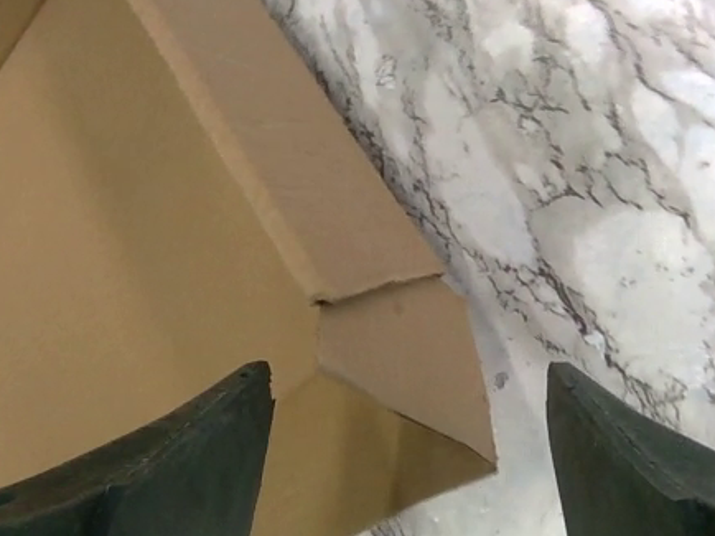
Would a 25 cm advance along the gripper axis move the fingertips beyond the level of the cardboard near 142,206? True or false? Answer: true
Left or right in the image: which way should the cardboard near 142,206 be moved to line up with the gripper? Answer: right
